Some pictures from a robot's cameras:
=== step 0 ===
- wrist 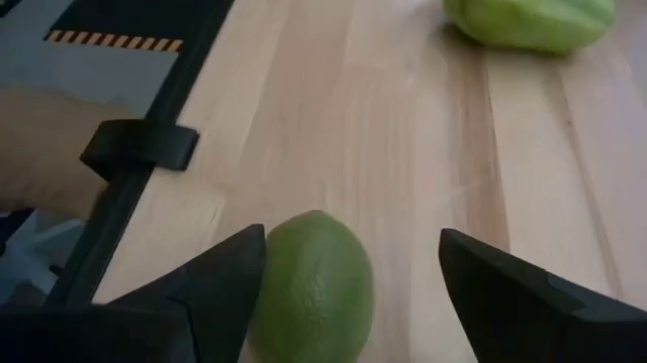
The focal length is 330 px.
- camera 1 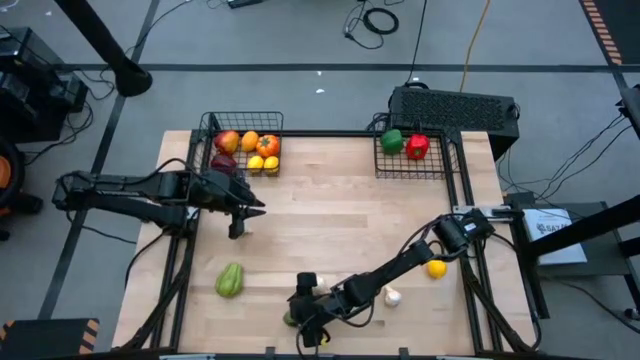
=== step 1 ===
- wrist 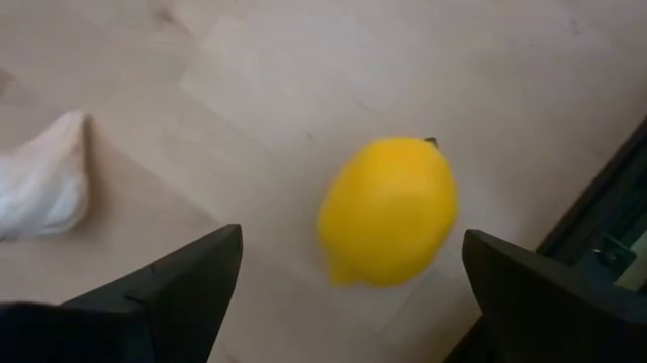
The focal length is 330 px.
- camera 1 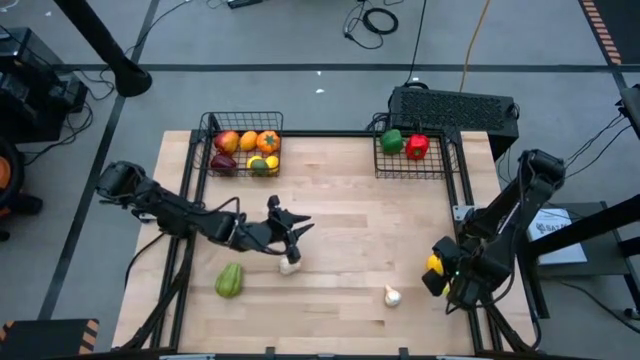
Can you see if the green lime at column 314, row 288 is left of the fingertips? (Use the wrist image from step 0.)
Yes.
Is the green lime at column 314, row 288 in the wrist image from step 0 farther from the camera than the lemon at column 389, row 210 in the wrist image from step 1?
No.
